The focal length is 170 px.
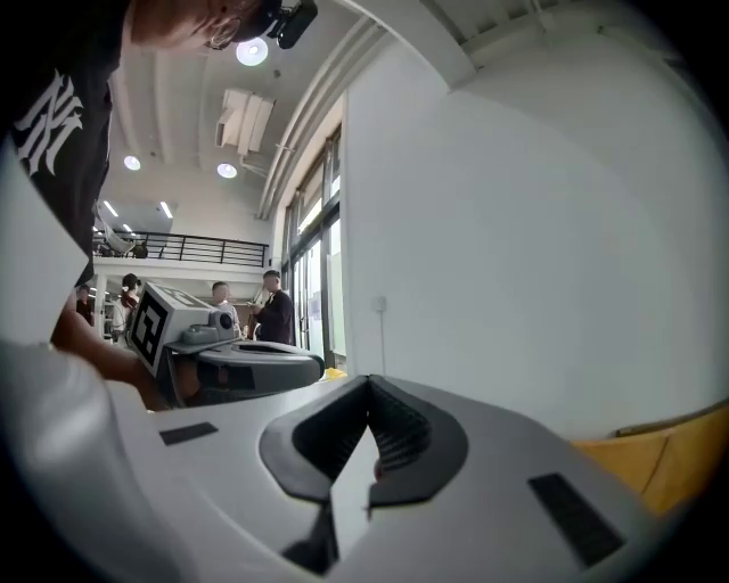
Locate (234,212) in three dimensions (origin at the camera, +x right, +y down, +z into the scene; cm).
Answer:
(-439.7, -257.5, 468.7)

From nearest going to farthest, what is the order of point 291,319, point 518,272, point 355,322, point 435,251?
1. point 518,272
2. point 435,251
3. point 355,322
4. point 291,319

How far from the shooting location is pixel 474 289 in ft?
2.041

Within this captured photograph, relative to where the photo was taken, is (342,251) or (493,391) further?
(342,251)

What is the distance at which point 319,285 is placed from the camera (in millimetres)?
2575

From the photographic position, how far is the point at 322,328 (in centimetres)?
224.0

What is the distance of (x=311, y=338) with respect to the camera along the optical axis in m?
2.755

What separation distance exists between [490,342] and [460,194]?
25.46 inches

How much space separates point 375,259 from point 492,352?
2.682 ft

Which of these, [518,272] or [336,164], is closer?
[518,272]

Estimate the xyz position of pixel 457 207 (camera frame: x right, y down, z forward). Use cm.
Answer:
(41.9, -36.8, 68.4)

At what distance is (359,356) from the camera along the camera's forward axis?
117.2 centimetres

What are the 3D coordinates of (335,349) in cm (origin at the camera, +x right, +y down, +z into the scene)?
(-38.8, 79.5, 218.2)

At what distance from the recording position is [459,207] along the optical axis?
674 millimetres

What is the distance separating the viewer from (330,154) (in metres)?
2.696

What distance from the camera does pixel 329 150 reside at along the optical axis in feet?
8.892

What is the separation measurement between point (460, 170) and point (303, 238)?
9.282 ft

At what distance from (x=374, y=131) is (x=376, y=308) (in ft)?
4.909

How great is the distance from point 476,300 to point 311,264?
269.6 cm

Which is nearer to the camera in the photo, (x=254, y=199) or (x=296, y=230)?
(x=296, y=230)

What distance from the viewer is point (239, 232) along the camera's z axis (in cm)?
483.7

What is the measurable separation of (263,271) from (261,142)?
3.790 meters

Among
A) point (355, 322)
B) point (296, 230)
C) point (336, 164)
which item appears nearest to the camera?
point (355, 322)
